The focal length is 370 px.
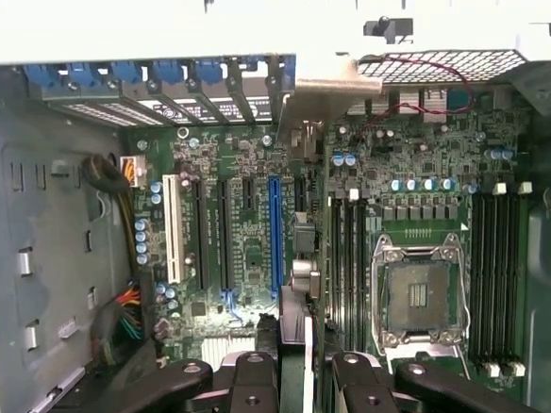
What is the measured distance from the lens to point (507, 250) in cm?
29.9

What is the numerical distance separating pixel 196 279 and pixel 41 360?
0.409ft

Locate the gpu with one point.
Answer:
[296,309]

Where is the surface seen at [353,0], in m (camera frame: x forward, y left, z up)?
(0.309, -0.065, 0.171)

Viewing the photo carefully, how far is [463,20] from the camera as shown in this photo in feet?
0.475

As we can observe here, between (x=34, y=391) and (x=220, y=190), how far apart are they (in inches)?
6.73

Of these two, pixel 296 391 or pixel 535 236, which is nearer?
pixel 296 391

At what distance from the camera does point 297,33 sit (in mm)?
146

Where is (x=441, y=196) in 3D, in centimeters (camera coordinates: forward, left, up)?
(29.9, -13.4, 0.8)

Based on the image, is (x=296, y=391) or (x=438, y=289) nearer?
(x=296, y=391)

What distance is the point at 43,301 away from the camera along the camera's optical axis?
199 millimetres

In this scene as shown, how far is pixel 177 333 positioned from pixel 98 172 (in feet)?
0.492

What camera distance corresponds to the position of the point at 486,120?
0.295 metres

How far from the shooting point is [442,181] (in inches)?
11.58

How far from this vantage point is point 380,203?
0.984 ft

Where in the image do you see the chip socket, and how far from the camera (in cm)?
(418, 295), 30.3 cm

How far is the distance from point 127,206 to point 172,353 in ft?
0.420

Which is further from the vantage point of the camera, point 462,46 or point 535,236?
point 535,236

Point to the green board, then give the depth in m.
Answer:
(251,248), 0.304 m

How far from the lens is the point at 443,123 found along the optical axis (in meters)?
0.294
